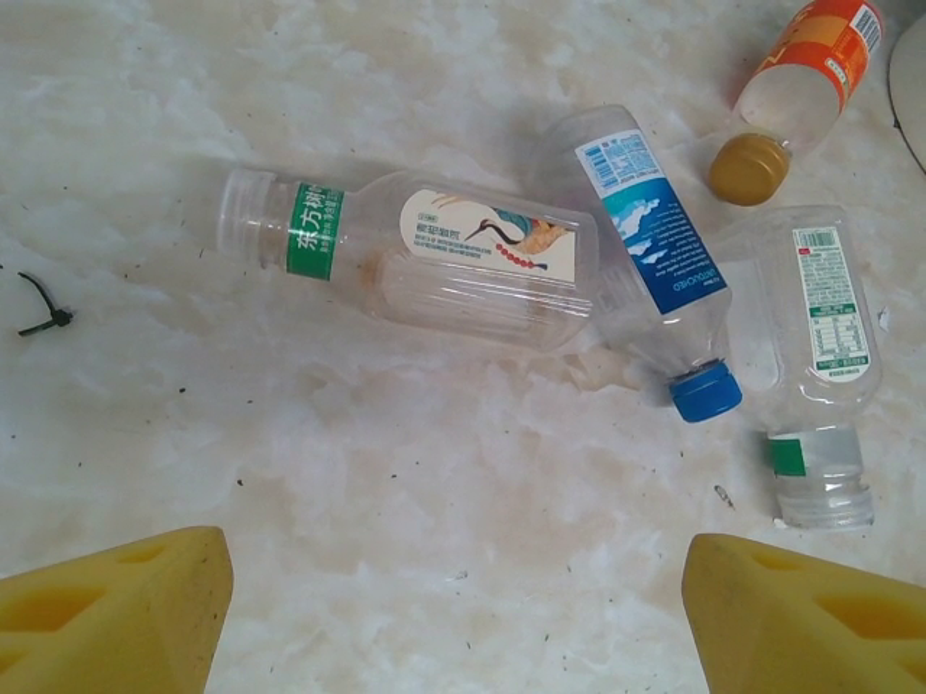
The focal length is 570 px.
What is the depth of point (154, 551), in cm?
8.1
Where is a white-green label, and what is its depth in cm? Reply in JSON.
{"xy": [837, 331], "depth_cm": 27.2}
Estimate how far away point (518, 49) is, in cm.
35.2
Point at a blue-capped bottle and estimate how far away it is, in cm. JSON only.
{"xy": [663, 292], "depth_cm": 25.9}
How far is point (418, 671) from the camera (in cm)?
23.7
